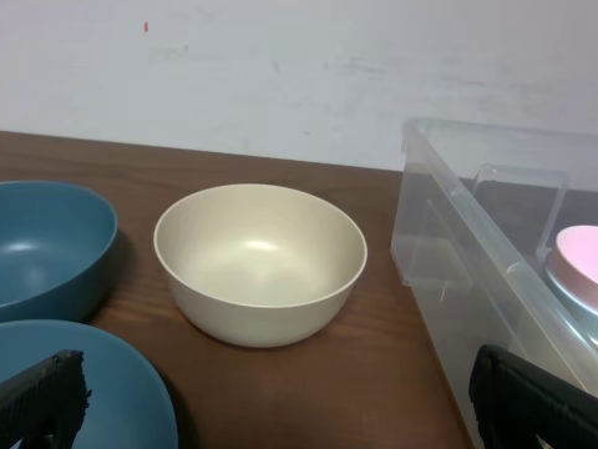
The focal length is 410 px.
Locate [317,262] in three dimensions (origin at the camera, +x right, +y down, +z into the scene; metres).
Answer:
(0.016, 0.035, 0.378)

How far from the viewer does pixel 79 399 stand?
0.093 m

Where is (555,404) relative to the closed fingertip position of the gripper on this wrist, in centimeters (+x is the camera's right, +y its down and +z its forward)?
(5.0, -0.4, -2.5)

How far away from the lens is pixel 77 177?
49.9 cm

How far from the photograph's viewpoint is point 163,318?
0.318m

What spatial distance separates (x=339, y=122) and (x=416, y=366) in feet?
1.235

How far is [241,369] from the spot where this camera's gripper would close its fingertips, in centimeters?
20.8

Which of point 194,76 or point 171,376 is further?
point 194,76

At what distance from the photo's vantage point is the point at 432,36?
52.9cm

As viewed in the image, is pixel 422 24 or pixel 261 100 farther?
pixel 261 100

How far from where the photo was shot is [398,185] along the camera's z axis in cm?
58.5

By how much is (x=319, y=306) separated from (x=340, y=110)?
379mm

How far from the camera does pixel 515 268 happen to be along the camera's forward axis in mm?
203

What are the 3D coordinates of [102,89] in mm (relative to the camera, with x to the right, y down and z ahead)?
(-285, -196, 567)

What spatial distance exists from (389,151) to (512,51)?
19.6 cm

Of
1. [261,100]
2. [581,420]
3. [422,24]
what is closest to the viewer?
[581,420]

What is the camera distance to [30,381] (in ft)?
0.246

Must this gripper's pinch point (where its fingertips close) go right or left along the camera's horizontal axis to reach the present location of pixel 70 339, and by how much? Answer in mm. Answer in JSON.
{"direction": "left", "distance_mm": 122}

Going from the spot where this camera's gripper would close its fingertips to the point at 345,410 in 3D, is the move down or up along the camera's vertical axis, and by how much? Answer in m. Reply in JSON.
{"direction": "down", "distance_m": 0.090}

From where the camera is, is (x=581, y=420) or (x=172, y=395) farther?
(x=172, y=395)

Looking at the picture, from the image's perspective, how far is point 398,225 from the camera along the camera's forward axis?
0.419 metres

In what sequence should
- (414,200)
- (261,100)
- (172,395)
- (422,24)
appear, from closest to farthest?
(172,395) < (414,200) < (422,24) < (261,100)

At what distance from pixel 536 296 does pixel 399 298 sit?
0.196 m

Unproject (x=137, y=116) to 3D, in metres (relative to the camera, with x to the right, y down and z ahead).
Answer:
(-0.241, -0.161, 0.587)

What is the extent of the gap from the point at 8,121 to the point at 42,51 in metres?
0.134

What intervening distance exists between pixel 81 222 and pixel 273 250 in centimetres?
17.8

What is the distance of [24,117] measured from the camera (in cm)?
59.0
